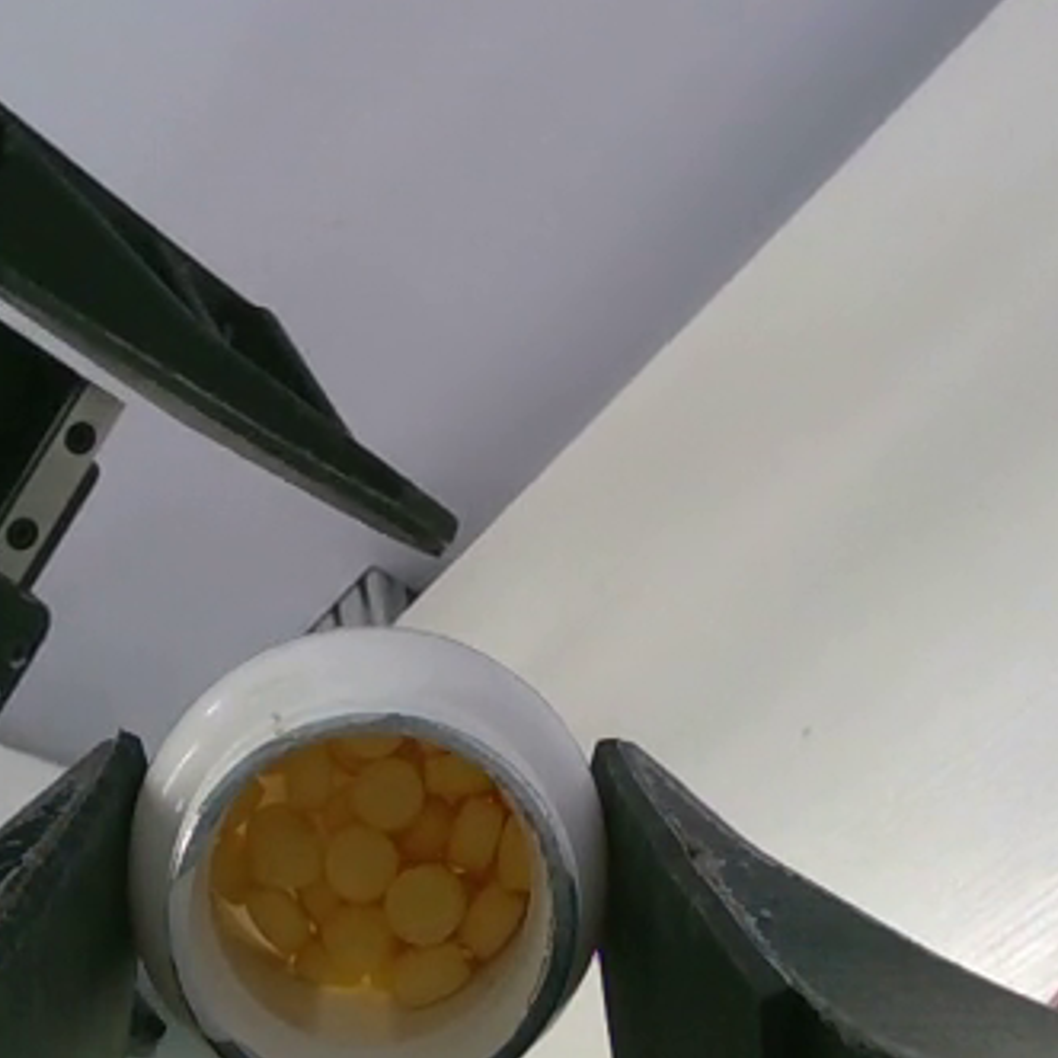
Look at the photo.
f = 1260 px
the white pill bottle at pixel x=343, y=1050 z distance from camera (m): 0.129
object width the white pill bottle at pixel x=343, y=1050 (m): 0.048
